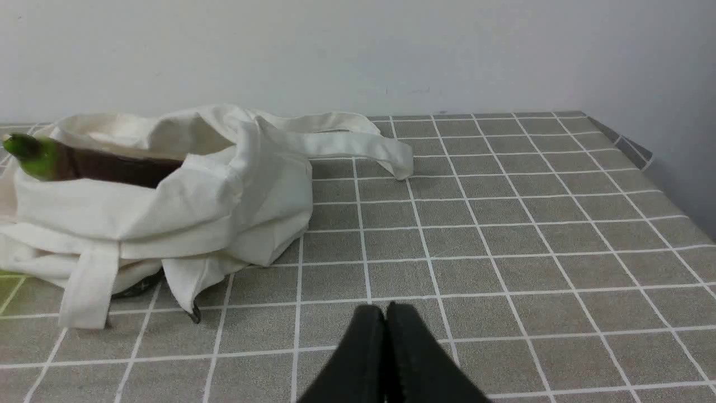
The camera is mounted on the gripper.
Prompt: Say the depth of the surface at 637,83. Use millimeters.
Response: about 632 millimeters

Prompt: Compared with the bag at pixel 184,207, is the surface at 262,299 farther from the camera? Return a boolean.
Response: true

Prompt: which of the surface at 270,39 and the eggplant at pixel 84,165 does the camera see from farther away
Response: the surface at 270,39

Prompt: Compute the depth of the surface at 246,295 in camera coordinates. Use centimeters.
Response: about 36.9 centimeters

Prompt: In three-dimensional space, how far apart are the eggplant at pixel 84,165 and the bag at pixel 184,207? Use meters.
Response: about 0.113 meters

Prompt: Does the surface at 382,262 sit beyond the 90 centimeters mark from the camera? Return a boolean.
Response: false

